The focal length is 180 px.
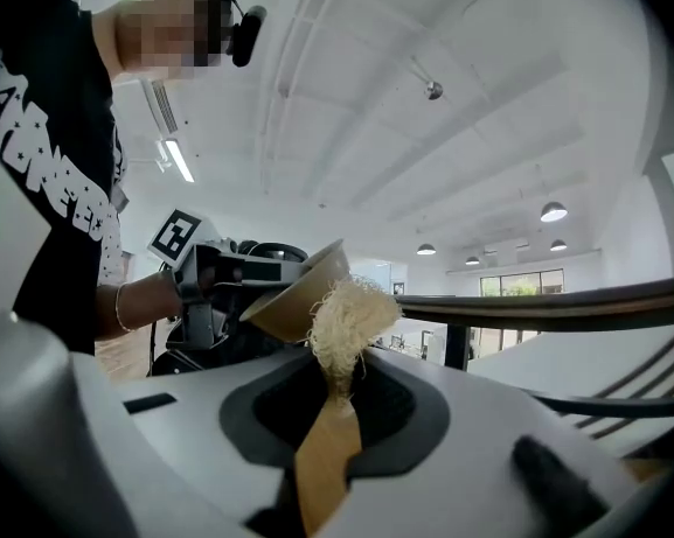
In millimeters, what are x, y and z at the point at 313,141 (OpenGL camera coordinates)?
(-442, 2364, -2815)

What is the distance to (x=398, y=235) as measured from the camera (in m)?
5.789

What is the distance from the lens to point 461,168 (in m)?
3.134

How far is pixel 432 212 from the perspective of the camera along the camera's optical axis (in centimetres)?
484.5

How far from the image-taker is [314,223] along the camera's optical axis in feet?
15.831

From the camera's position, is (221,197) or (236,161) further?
(221,197)

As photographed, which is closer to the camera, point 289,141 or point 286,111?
point 286,111

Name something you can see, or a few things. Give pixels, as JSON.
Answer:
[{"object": "scrubber", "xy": [344, 319]}, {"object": "bowl", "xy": [291, 291]}]

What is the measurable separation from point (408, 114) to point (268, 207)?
3.804m

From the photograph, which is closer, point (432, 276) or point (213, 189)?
point (213, 189)

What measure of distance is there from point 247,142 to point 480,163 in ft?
15.901

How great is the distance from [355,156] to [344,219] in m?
2.029

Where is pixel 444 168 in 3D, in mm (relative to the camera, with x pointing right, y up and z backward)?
(2423, 2244, -3250)

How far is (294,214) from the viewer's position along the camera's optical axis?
4.606 meters

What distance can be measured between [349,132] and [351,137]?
0.283 ft

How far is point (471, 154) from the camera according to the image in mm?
2674

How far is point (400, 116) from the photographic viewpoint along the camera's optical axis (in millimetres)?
2229

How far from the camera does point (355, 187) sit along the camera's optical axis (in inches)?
170.67
